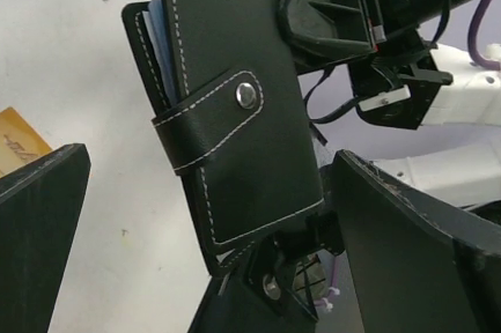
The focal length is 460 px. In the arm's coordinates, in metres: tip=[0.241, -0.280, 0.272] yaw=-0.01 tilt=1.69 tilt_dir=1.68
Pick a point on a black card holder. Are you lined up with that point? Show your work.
Black card holder: at (234, 135)
Going straight down, the gripper lands at: (195, 166)
Offset right in the picture ~ 0.011 m
Offset up in the picture ~ 0.016 m
Picture right, in the arm's axes = (cos(yaw), sin(yaw)) = (cos(-0.01), sin(-0.01)) = (1.000, -0.010)
Picture up, in the arm's axes = (-sin(yaw), cos(yaw)) = (0.010, 1.000)
Move = offset right * picture right + offset up * picture up = 0.011 * (1.000, -0.010) + 0.016 * (0.010, 1.000) = (0.011, 0.016) m
Target = tip + move = (0.241, -0.280) + (0.011, 0.016) = (0.252, -0.264) m
Distance to move = sqrt(0.011**2 + 0.016**2) = 0.019 m
Lined up (within 0.02 m)? 0.019 < 0.02, so yes
